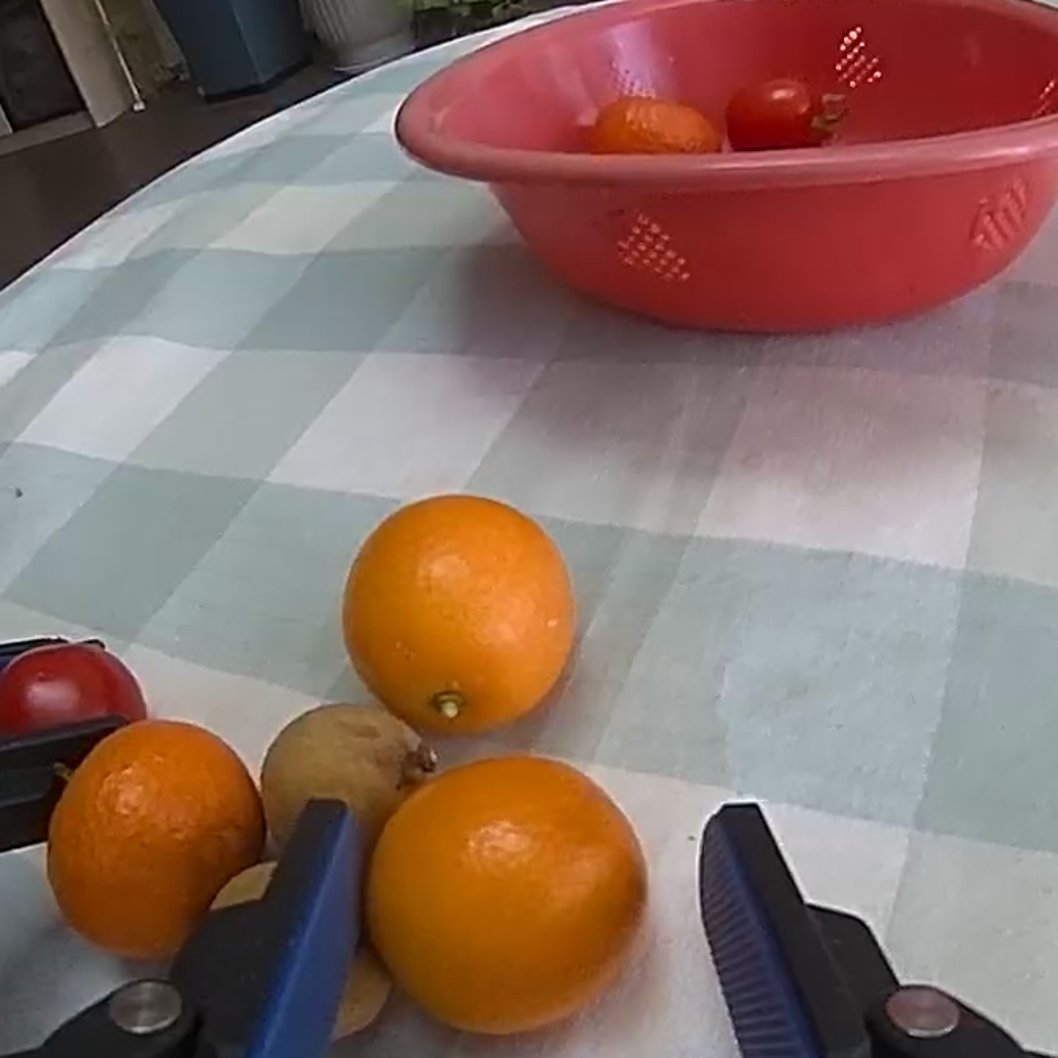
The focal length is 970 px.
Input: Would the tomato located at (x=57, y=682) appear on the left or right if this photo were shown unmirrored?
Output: Left
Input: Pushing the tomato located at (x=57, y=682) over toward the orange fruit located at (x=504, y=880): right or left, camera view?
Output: Right
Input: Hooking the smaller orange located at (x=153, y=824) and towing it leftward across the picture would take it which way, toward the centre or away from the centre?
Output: Away from the centre
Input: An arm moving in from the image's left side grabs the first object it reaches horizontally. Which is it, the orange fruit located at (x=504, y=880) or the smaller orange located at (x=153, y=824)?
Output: The smaller orange
